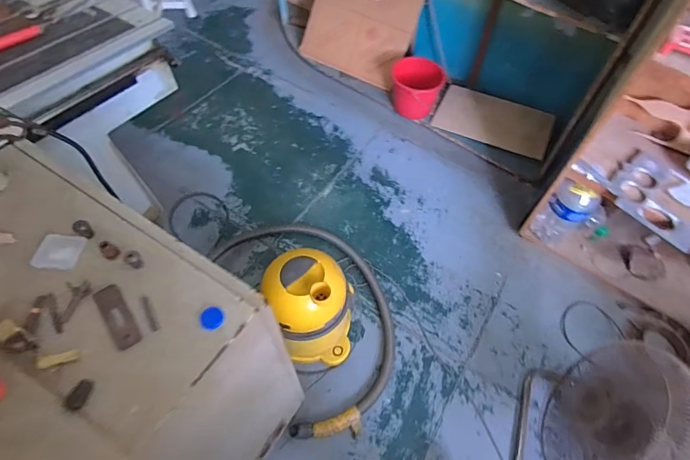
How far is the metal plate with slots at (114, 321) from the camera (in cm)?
53.9
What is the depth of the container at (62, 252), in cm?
57.4
